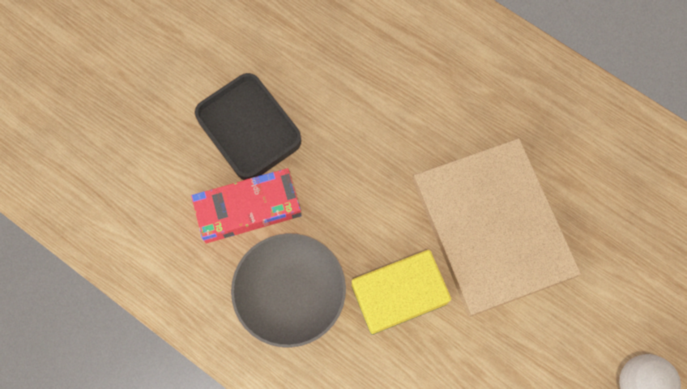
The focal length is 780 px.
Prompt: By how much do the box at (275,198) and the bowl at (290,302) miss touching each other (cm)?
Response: Approximately 1.8 cm

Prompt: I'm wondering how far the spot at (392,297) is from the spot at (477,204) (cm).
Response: Approximately 13.7 cm

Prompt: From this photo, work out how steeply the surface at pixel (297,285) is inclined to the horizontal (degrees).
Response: Approximately 0 degrees

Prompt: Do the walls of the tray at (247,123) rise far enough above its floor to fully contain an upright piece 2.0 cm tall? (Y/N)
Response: N

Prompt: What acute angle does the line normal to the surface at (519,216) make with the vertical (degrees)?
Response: Approximately 0 degrees

